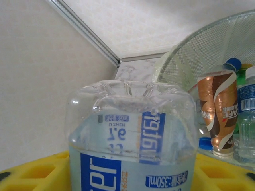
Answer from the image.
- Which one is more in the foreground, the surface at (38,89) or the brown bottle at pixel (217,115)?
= brown bottle at pixel (217,115)
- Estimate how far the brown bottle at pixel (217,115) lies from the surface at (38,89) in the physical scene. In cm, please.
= 63.8
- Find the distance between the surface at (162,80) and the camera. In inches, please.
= 12.4
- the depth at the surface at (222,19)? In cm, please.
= 28.8
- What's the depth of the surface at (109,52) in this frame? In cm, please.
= 90.0
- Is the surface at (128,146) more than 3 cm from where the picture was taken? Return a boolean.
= true
